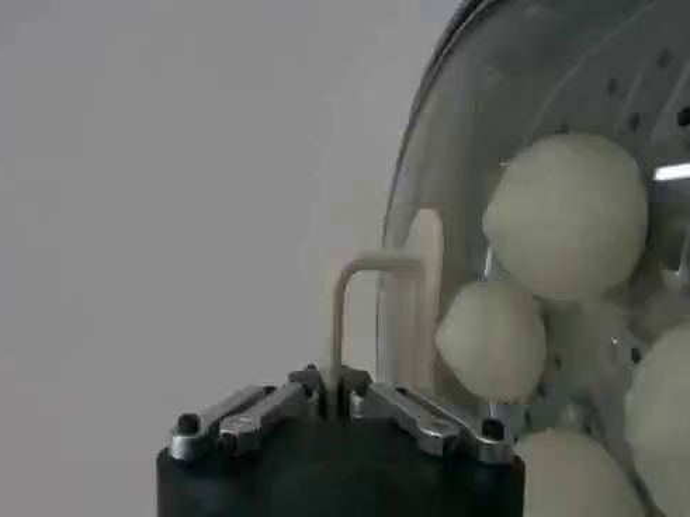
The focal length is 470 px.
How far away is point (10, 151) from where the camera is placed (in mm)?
443

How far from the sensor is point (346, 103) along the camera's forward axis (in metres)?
0.49

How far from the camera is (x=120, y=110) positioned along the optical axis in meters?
0.46

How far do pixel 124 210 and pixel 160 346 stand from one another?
0.15 m

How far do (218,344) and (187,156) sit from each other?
0.652 ft

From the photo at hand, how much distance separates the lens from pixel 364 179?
49.9cm

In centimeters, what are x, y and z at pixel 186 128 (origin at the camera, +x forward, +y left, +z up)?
(47.0, 16.5, 13.5)

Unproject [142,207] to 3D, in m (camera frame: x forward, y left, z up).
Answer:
(0.466, 0.210, 0.053)

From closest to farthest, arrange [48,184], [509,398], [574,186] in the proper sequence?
[574,186], [509,398], [48,184]

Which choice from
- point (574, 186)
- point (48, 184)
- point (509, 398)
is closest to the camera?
point (574, 186)

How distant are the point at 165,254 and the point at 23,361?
0.606 feet

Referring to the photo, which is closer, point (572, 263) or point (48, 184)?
point (572, 263)

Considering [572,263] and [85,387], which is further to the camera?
[85,387]

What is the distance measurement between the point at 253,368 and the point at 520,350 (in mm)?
298

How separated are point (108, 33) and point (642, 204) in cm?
48.7

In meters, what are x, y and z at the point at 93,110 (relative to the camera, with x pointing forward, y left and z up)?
(0.455, 0.257, 0.152)

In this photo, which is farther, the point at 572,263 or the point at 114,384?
the point at 114,384

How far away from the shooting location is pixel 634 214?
20.5 centimetres

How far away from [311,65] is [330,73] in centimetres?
2.2

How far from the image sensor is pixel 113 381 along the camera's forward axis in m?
0.47

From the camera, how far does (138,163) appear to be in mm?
464

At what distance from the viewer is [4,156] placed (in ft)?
1.45

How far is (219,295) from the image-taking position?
0.48m
